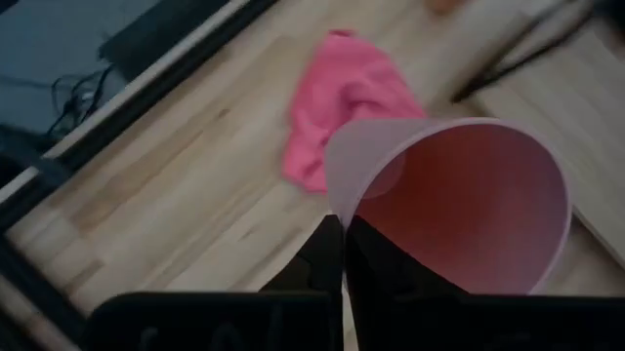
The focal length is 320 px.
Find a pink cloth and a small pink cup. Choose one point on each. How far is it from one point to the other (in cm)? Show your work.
Pink cloth: at (353, 88), depth ≈ 40.5 cm
Small pink cup: at (454, 184), depth ≈ 15.8 cm
Offset across the image ≈ 12.1 cm
Depth offset = 40.5 − 15.8 = 24.7 cm
Distance = √(offset across the image² + depth offset²) = √(12.1² + 24.7²) = 27.5 cm
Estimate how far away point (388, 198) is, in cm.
19.9
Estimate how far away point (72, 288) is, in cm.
37.9
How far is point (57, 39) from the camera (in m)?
0.402
